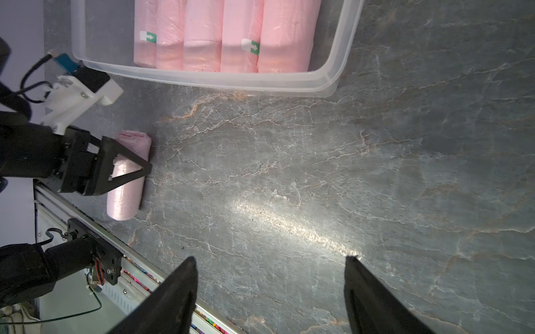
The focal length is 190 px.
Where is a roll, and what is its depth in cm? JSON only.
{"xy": [290, 16], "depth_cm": 15.4}
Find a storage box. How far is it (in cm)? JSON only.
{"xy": [101, 19], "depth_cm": 33.7}
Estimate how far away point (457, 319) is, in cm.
16.5
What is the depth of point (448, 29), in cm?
15.2
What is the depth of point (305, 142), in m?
0.207
